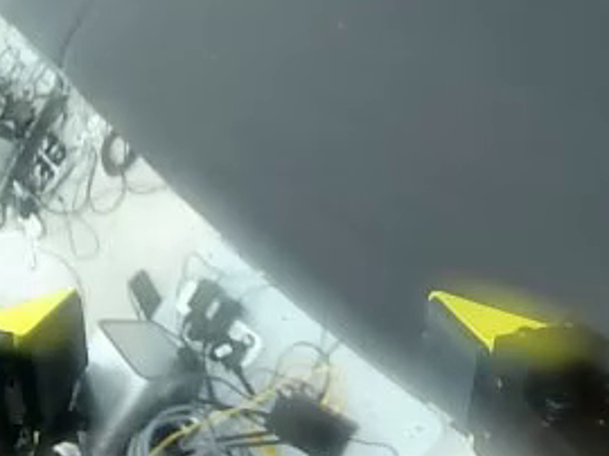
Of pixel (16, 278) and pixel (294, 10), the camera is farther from pixel (16, 278).
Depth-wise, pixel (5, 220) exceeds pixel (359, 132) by 1.50m.
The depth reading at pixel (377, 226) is 0.40m.
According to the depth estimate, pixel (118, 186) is 1.61m from the camera.
